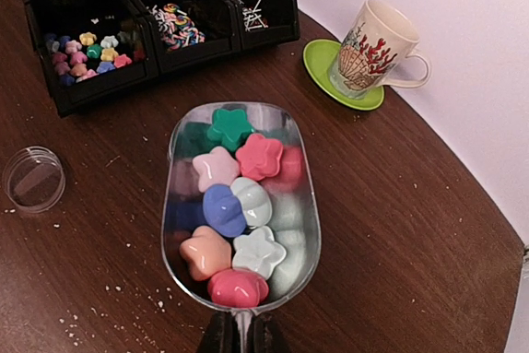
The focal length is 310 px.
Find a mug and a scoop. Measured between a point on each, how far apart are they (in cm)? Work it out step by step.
Mug: at (382, 37), depth ≈ 35.3 cm
Scoop: at (269, 120), depth ≈ 15.3 cm
Difference in the image plane ≈ 21.7 cm
Depth difference = 35.3 − 15.3 = 20.0 cm
Distance = √(difference in the image plane² + depth difference²) = √(21.7² + 20.0²) = 29.5 cm
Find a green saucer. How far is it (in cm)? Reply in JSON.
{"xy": [321, 52], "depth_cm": 48.8}
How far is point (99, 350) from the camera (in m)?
0.21
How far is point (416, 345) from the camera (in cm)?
29.0
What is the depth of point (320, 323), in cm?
28.0
